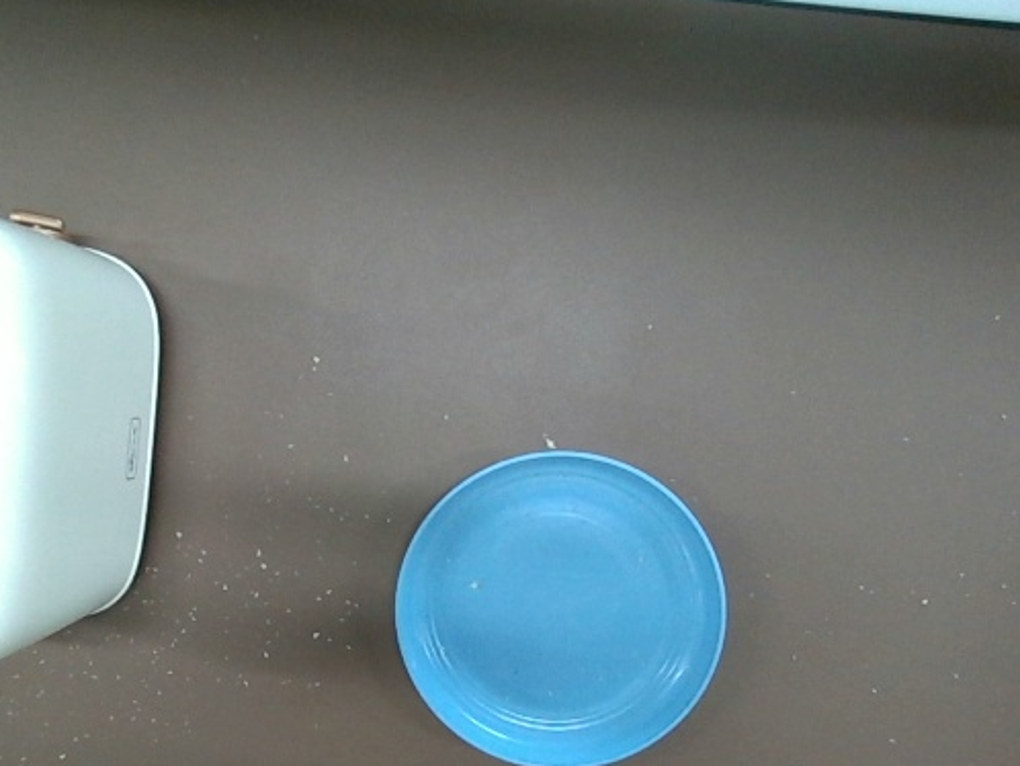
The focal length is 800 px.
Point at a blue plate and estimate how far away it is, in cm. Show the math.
Pixel: (562, 599)
Edge pixels: (396, 610), (724, 610)
Span in pixels = 724 − 396 = 328 px
Real span ≈ 19.8 cm
Distance = focal length × real span ÷ span in pixels = 800 × 19.8 ÷ 328 = 48.3 cm
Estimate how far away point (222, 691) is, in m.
0.53
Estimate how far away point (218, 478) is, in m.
0.51
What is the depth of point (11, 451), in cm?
35.6
